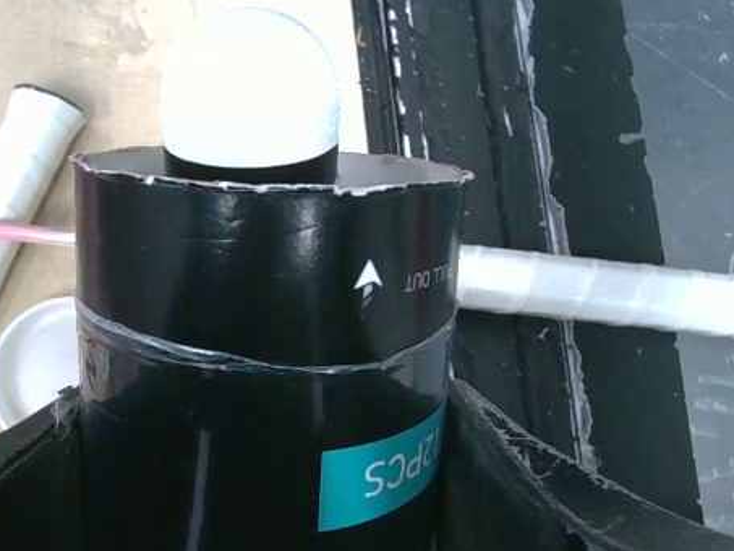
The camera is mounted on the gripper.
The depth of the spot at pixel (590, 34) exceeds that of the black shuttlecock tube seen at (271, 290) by 24.3 centimeters.
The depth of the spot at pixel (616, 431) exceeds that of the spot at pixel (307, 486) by 20.3 centimeters.
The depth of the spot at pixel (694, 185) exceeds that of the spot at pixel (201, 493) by 22.8 centimeters.
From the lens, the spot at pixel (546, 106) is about 32.6 centimeters away.
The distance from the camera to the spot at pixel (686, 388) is 30.9 centimeters.
